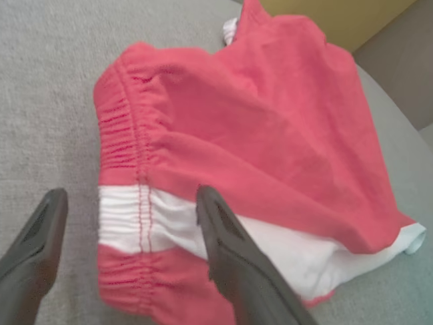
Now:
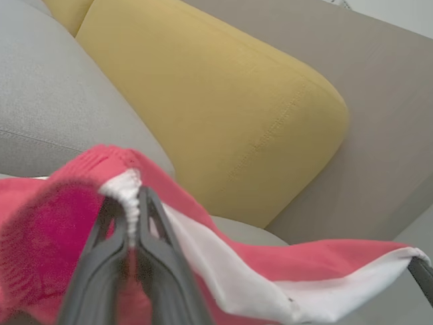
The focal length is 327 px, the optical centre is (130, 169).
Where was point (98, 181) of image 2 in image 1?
moved
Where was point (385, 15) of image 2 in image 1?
out of view
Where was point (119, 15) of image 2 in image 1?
out of view
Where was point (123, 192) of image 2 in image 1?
moved
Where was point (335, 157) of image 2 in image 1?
out of view
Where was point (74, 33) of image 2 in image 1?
out of view
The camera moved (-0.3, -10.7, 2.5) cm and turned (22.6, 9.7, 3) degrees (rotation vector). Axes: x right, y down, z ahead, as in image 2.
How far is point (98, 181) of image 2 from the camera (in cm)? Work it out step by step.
Same point in image 1: it moved, so can't triangulate
Estimated depth ≈ 9.8 cm
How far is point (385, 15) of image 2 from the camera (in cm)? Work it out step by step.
Same point in image 1: out of view, so can't triangulate
Estimated depth ≈ 107.0 cm
